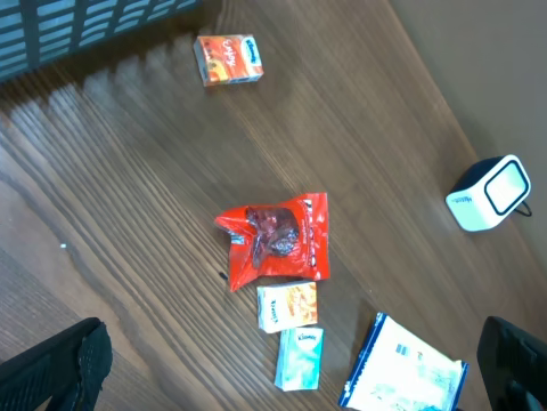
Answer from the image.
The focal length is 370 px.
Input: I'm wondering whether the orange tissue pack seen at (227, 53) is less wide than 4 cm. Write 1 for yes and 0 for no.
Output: 0
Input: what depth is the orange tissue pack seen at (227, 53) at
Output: 43.6 cm
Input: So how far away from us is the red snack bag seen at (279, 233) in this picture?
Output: 42.6 cm
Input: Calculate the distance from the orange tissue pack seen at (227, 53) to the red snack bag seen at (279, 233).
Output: 22.1 cm
